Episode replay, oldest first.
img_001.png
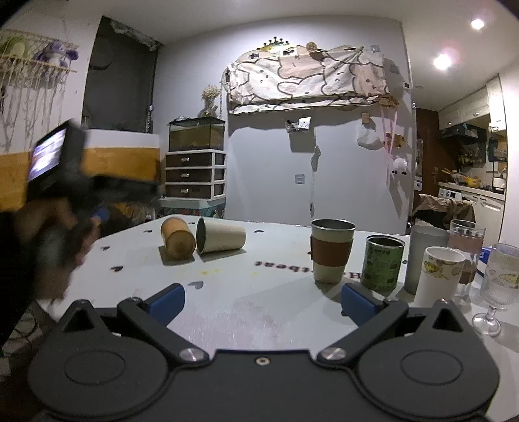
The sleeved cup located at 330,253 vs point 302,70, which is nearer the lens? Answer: The sleeved cup located at 330,253
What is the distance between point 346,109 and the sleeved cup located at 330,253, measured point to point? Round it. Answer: Around 111 centimetres
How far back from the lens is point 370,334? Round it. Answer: Around 6 centimetres
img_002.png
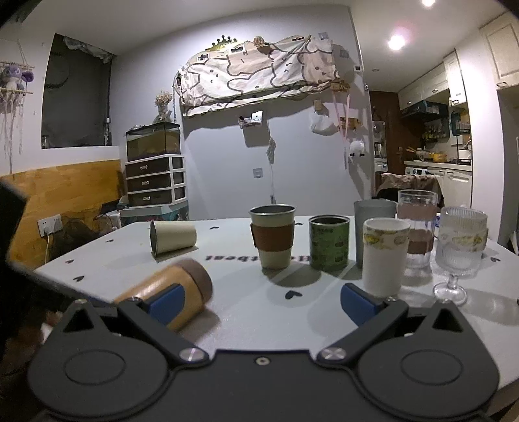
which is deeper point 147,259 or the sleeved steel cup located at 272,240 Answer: Point 147,259
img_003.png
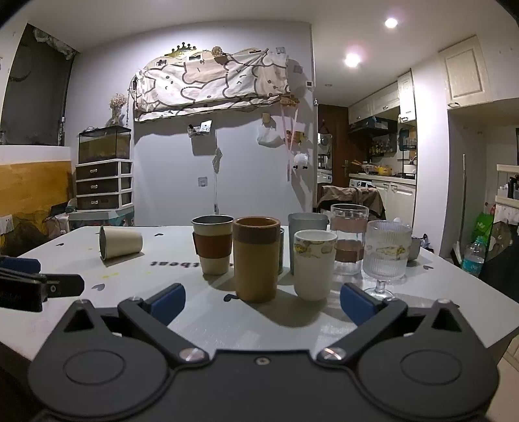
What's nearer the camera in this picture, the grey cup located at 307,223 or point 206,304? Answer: Point 206,304
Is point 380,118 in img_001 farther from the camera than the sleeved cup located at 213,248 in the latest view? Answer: Yes
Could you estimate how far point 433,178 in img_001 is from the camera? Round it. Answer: Around 277 centimetres
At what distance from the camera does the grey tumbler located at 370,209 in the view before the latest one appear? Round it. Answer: Around 35 centimetres
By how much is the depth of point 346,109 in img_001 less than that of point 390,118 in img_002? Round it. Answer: 171 centimetres
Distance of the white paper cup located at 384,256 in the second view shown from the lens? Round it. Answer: Around 27 centimetres
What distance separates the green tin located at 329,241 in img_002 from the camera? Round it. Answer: Around 38 centimetres
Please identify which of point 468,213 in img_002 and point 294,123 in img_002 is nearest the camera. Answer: Point 468,213 in img_002
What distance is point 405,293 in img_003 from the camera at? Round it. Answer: Around 35 centimetres
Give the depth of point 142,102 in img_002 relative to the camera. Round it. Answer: Around 136 centimetres
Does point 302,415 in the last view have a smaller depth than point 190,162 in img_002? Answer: Yes
